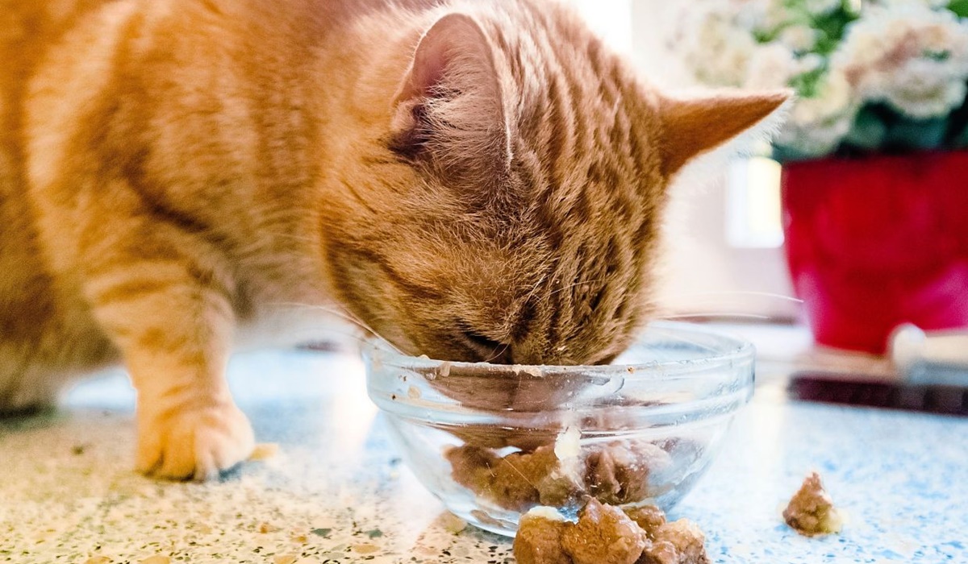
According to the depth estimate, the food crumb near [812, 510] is 12.9 inches from the camera.
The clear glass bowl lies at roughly 12.3 inches from the camera.
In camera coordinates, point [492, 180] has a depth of 14.3 inches.
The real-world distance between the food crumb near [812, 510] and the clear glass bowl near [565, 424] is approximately 3.5 inches.
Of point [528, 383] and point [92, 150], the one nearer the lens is point [528, 383].
